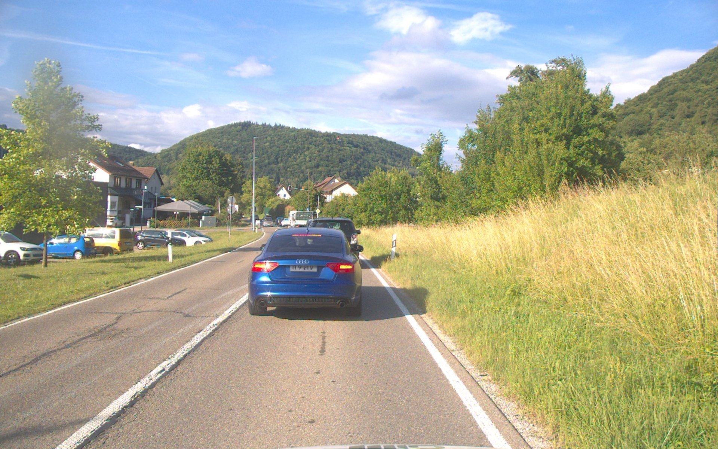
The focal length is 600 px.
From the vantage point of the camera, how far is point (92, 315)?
943cm

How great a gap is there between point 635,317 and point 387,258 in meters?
15.4

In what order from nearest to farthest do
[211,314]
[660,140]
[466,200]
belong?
[211,314], [466,200], [660,140]

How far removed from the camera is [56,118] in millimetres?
24426

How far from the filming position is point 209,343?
7462mm

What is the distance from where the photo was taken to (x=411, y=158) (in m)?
58.2

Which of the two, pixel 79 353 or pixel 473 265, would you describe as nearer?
pixel 79 353

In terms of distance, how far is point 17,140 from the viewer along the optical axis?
23.8m

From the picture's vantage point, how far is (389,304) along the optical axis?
11214 mm

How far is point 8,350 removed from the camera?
6.98m

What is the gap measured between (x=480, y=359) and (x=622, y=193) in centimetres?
1116

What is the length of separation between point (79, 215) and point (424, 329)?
1982cm

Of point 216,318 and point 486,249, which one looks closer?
point 216,318

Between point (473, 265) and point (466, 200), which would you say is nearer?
point (473, 265)

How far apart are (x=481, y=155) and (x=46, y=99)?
18.7m

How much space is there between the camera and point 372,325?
9.10m

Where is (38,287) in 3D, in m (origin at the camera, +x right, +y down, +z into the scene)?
(-8.45, 1.65, 15.62)

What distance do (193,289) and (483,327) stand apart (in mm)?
7245

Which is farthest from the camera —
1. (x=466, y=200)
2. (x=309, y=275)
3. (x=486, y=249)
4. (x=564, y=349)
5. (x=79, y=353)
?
(x=466, y=200)

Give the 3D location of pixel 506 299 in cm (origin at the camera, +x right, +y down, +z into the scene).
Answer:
(250, 132, 1064)

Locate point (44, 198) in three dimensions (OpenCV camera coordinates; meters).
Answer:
(-12.48, -0.82, 23.52)

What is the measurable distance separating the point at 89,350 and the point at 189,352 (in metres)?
1.16

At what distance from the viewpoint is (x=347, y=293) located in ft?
29.2
